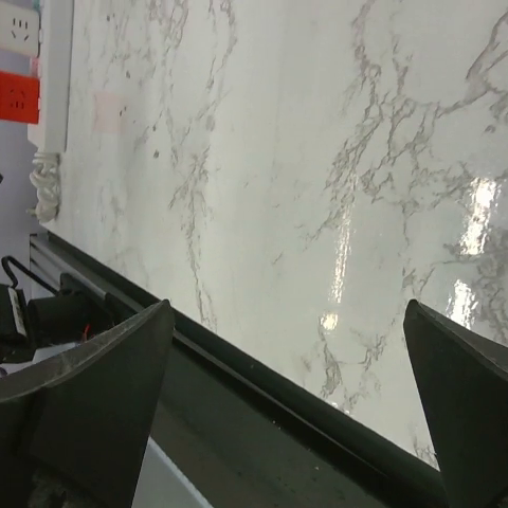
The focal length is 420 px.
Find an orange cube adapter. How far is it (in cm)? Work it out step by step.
Position in the image: (8, 95)
Endpoints: (4, 118), (11, 73)
Span in the image = √((11 - 4)² + (118 - 73)²) = 46 px
True span ≈ 5.8 cm
Depth = focal length × true span / span in the image = 420 × 5.8 / 46 = 53.0 cm
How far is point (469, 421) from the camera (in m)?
0.096
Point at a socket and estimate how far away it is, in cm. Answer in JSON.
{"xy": [8, 26], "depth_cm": 50.6}
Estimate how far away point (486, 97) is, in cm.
17.9
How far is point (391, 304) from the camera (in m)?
0.221
